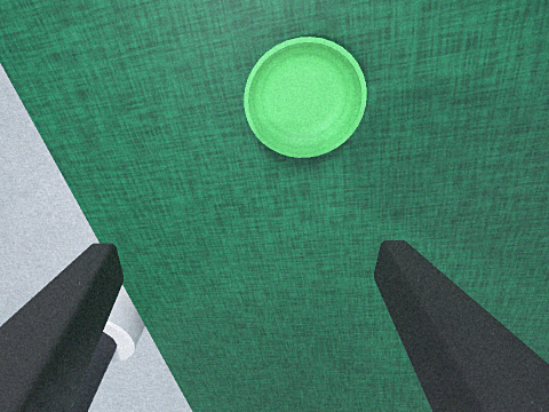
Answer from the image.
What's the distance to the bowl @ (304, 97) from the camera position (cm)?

The bowl @ (304, 97) sits about 24.9 centimeters away.

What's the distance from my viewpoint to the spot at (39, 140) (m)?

Somewhere near 1.130 meters.

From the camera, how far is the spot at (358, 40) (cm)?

Depth: 23.1 centimeters.

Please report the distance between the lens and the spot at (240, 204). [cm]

30.8 centimeters, roughly.

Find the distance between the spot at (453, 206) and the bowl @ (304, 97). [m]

About 0.152 meters.

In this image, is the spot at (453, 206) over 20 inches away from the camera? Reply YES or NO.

NO

